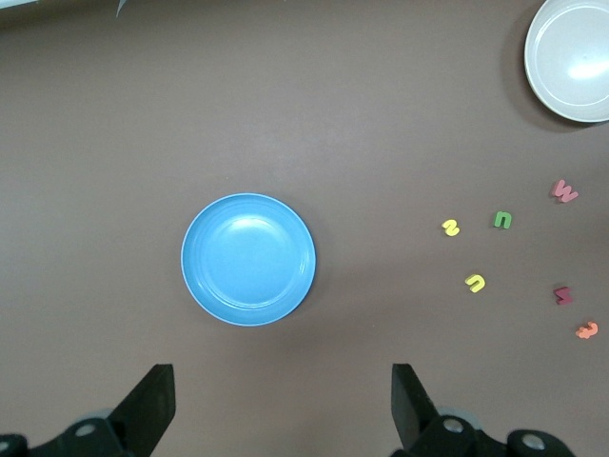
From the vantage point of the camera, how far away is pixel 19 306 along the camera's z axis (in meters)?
0.579

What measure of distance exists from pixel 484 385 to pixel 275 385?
0.332 meters

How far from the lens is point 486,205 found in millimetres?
557

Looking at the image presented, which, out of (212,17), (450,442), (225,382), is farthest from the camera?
(225,382)

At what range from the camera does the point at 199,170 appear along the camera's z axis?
55.8 centimetres

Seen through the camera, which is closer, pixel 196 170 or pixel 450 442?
pixel 450 442

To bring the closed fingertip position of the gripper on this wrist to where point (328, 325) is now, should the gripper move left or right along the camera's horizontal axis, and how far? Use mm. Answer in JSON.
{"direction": "right", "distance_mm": 44}

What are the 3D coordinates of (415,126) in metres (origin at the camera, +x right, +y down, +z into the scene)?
(0.161, -0.159, 0.549)

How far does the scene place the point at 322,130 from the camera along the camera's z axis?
21.69 inches

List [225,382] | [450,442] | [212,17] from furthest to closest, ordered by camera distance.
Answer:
[225,382] > [212,17] > [450,442]

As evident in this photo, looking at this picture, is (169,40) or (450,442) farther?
(169,40)

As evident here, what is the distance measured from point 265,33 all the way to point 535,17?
380 millimetres

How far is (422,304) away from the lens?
1.872 ft

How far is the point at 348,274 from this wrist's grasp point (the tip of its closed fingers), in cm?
41.1

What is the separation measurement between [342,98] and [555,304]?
0.457 m

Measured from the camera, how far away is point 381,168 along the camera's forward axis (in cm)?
55.4

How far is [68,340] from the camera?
58.3 centimetres

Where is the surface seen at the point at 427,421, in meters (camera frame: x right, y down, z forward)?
(0.037, 0.058, 0.113)

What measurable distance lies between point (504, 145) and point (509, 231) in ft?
0.430

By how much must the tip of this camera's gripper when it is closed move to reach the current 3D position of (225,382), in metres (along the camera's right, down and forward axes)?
(-0.119, 0.176, 0.421)

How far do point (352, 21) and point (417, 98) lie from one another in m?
0.147

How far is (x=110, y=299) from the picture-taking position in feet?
1.890

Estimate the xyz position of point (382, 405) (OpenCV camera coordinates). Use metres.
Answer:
(0.119, 0.275, 0.585)

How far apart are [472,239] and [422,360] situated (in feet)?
0.670

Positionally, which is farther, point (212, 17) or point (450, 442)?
point (212, 17)

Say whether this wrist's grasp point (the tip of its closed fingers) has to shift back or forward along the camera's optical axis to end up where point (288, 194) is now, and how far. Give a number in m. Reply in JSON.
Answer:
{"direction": "forward", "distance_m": 0.395}

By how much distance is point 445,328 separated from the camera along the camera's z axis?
574mm
